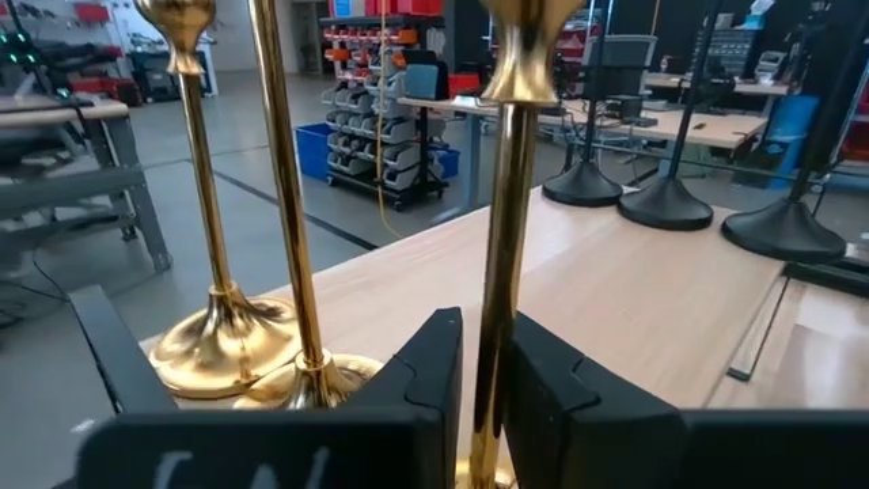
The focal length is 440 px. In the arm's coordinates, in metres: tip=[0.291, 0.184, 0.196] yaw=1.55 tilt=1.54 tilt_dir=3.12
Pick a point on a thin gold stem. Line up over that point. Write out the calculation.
Thin gold stem: at (501, 272)
Spot straight below the gripper: (467, 487)
Error right in the picture: about 0.001 m
Error up in the picture: about -0.025 m (as if seen from straight overhead; perspective puts the point's pixel above the landing spot)
Picture right, in the arm's axes = (cos(yaw), sin(yaw)) = (cos(1.55), sin(1.55)) = (0.021, 1.000)
Picture up, in the arm's axes = (-sin(yaw), cos(yaw)) = (-1.000, 0.021)
Move = error right * picture right + error up * picture up = 0.001 * (0.021, 1.000) + (-0.025) * (-1.000, 0.021) = (0.025, 0.000) m
Goal = tip + move = (0.291, 0.184) + (0.025, 0.000) = (0.316, 0.184) m
Distance to move = sqrt(0.025^2 + 0.000^2) = 0.025 m
Already lined up (within 0.02 m)? 0.025 >= 0.02, so no
